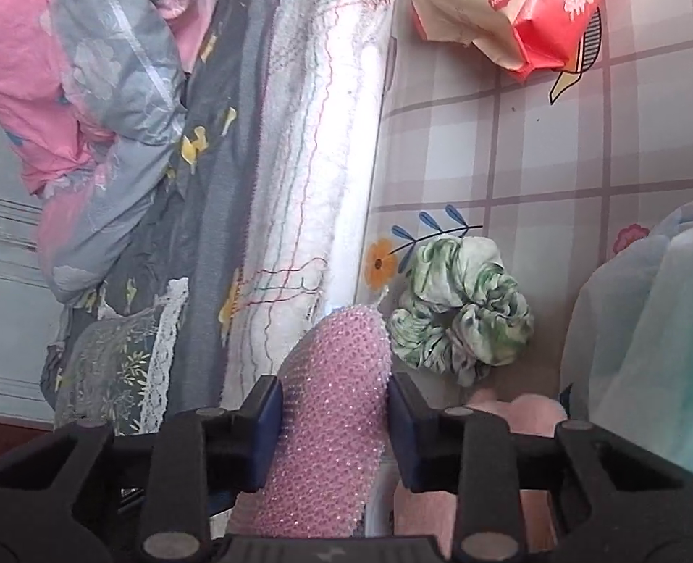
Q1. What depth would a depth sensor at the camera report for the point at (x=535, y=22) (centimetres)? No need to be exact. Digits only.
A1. 25

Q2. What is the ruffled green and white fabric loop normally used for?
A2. tying back hair

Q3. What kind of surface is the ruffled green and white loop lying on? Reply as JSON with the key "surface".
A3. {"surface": "checked cloth with printed flowers"}

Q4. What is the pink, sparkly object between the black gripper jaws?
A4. It is a pink scrubbing sponge with a glittery mesh cover.

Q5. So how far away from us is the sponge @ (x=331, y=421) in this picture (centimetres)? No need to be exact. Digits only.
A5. 12

